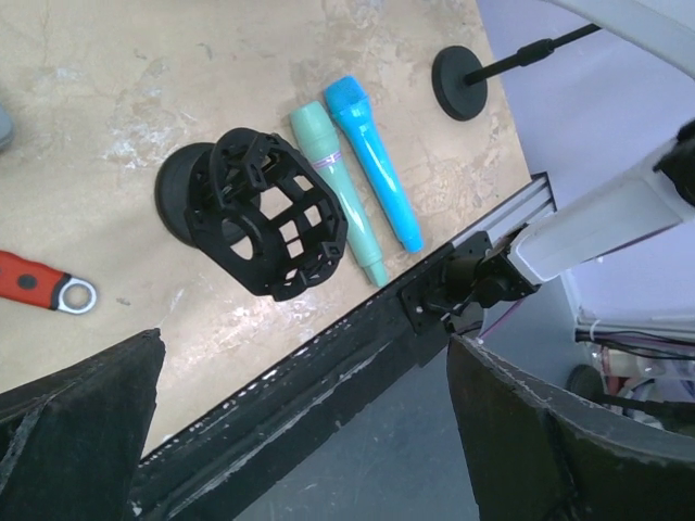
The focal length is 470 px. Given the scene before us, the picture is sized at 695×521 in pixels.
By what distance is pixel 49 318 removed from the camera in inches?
15.52

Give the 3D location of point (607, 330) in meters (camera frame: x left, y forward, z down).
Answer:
(-0.468, 0.850, 0.126)

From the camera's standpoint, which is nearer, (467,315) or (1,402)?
(1,402)

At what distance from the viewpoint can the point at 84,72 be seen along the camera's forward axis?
1.367ft

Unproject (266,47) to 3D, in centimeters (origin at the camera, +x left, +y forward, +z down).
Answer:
(9.2, 52.7, -24.3)

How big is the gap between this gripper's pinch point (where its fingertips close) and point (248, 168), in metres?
0.122

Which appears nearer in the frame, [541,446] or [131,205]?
[541,446]

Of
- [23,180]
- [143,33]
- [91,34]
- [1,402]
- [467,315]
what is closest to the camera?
[1,402]

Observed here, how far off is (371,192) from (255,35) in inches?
9.10

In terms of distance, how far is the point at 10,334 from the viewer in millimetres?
377

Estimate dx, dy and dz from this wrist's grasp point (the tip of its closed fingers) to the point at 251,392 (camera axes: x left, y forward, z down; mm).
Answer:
(91, 354, 117)

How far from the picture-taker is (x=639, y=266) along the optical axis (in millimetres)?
793

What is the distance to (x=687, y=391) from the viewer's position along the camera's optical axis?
85.2 centimetres

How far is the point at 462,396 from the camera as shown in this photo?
13.2 cm

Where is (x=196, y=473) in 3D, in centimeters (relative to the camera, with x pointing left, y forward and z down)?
(15.4, 46.2, 21.6)

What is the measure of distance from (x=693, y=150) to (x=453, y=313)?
1.211ft

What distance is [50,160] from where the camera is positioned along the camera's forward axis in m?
0.399

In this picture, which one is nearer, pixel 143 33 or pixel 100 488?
pixel 100 488

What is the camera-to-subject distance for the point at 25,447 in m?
0.075

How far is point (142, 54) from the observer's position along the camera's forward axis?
0.447 metres

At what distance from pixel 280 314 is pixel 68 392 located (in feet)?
1.448

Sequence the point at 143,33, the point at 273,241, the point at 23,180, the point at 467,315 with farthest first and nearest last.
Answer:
1. the point at 467,315
2. the point at 143,33
3. the point at 23,180
4. the point at 273,241

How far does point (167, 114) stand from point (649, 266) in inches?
30.14

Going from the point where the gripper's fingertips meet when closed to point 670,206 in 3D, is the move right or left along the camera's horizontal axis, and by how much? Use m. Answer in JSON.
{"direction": "right", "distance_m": 0.285}

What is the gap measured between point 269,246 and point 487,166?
1.770 feet

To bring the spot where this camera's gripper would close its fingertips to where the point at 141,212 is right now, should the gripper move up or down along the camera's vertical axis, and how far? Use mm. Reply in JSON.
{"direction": "up", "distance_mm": 72}
